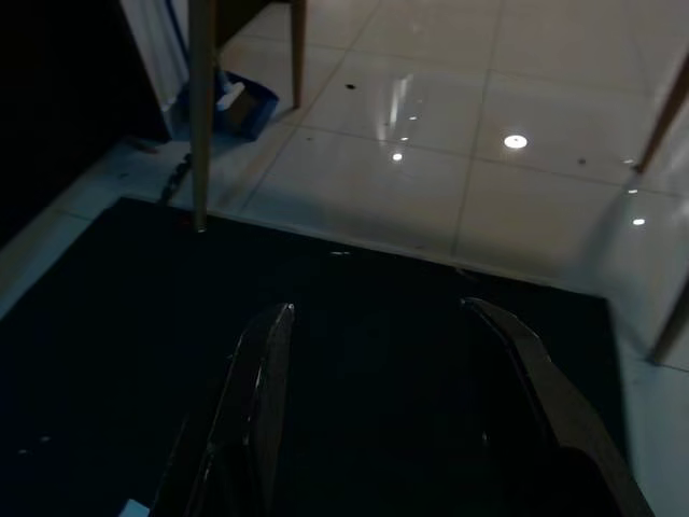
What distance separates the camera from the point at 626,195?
116.6cm

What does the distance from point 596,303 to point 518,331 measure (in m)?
1.007

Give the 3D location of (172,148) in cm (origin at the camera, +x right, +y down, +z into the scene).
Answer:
(-52.2, -31.1, 133.3)

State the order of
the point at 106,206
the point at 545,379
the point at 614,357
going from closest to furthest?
the point at 545,379 → the point at 614,357 → the point at 106,206

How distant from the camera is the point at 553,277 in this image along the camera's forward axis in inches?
39.36

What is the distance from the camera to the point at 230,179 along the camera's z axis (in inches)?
48.95

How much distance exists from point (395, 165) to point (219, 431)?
1240 millimetres

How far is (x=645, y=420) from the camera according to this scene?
0.798 m

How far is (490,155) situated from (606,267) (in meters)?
0.454

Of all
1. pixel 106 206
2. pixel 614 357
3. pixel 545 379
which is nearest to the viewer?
pixel 545 379

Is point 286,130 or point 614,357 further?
point 286,130

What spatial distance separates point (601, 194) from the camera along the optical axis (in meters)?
1.171

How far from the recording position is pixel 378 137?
1357mm

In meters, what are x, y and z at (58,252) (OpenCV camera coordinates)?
(-0.695, 0.003, 1.067)

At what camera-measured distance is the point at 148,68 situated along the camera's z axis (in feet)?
3.926

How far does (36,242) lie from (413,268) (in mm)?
926

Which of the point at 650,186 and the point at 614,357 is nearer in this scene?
the point at 614,357

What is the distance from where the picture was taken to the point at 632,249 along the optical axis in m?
1.048

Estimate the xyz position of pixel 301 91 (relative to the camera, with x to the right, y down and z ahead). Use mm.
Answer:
(-152, -558, 1540)

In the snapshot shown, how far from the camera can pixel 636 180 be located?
3.947 ft

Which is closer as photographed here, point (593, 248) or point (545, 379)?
point (545, 379)

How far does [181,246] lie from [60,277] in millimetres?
274

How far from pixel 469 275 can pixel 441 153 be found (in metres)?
0.452
